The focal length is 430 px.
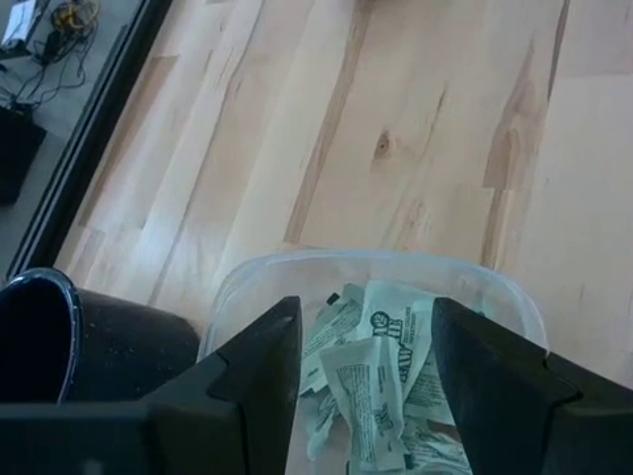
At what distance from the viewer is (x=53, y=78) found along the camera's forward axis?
2576 mm

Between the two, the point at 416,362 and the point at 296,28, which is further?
the point at 296,28

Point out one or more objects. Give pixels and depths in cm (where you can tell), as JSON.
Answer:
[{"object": "clear plastic tub", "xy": [504, 301]}, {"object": "black cup", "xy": [49, 337], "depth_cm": 24.4}]

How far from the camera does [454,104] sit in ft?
0.770

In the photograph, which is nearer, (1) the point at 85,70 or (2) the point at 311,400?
(2) the point at 311,400

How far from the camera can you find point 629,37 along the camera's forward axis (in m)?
0.200

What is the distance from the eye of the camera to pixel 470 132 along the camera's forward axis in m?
0.224

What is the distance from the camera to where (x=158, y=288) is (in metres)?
0.299

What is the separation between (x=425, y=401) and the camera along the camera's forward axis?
182 mm

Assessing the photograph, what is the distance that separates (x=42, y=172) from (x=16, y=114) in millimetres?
348

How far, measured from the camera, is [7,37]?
2.757 m

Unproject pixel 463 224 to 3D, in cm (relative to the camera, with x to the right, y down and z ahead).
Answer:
(7.3, -0.6, 20.9)

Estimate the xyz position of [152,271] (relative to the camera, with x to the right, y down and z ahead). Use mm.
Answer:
(-117, 24, 308)

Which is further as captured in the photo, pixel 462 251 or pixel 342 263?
pixel 342 263

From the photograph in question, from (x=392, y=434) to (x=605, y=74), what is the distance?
7.72 inches

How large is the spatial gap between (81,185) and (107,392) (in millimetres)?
249

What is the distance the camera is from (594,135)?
19.3cm

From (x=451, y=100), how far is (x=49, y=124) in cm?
272.6
